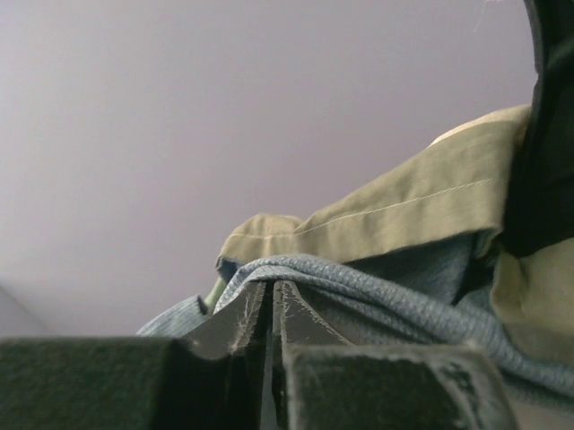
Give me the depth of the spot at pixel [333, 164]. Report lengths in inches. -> The camera is 23.0 inches from the spot at pixel [333, 164].
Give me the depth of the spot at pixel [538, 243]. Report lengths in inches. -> The camera is 6.1 inches from the spot at pixel [538, 243].
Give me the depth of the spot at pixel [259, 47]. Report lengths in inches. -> The camera is 21.1 inches from the spot at pixel [259, 47].
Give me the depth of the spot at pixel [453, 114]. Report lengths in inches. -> The camera is 22.4 inches from the spot at pixel [453, 114].
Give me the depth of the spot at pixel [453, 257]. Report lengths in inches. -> The camera is 6.6 inches from the spot at pixel [453, 257].
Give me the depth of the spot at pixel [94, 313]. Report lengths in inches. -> The camera is 25.1 inches from the spot at pixel [94, 313].
